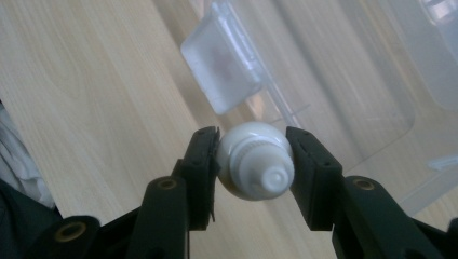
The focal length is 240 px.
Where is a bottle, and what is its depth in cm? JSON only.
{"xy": [253, 153], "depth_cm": 7.9}
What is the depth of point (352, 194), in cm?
6.4
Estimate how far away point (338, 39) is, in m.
0.273
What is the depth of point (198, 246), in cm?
24.0
